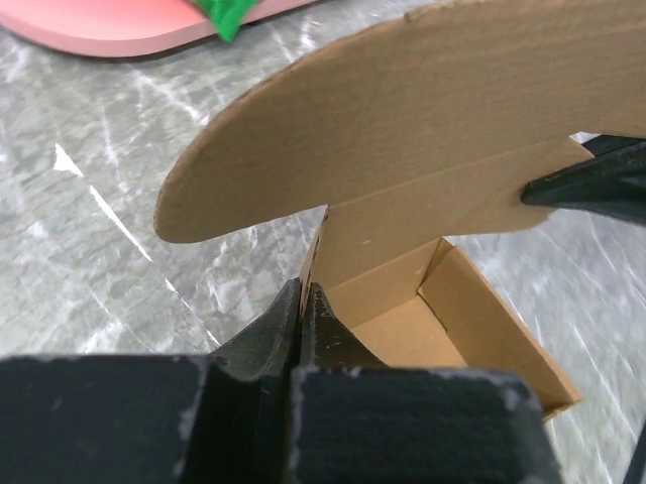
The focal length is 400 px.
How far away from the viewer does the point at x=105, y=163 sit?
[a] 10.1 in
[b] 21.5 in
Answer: [a]
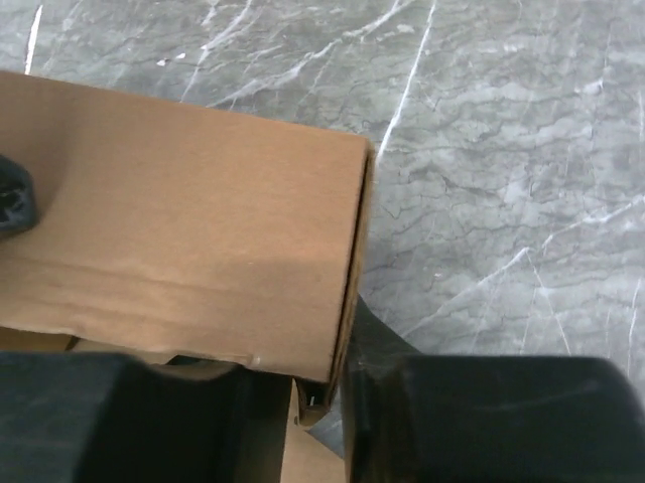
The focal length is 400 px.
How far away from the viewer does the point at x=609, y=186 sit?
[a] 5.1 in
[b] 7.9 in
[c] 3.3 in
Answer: [b]
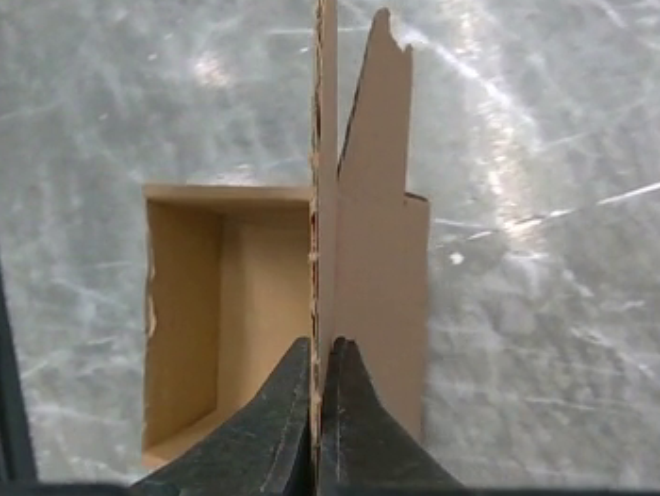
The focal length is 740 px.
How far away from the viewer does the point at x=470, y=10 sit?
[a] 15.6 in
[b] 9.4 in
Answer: [a]
